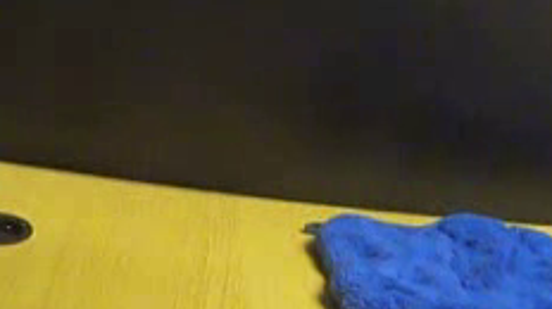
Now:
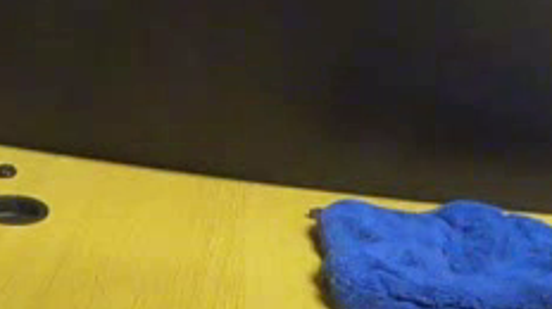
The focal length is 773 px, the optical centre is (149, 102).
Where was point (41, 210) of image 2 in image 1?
[23, 228]
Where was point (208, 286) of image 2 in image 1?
[209, 306]
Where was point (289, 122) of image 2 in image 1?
[276, 133]
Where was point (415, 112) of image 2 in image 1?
[413, 122]
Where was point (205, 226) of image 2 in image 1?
[199, 243]
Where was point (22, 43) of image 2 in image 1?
[1, 49]
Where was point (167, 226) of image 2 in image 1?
[159, 244]
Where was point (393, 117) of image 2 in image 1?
[391, 127]
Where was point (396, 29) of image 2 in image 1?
[397, 36]
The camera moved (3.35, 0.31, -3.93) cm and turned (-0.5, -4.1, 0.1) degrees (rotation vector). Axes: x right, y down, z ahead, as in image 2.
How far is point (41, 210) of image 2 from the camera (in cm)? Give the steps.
In image 1: (23, 228)
Lens distortion: too large to triangulate
Depth ~ 61.4 cm
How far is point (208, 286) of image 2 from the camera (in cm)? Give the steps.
In image 1: (209, 306)
Lens distortion: too large to triangulate
Depth ~ 51.2 cm
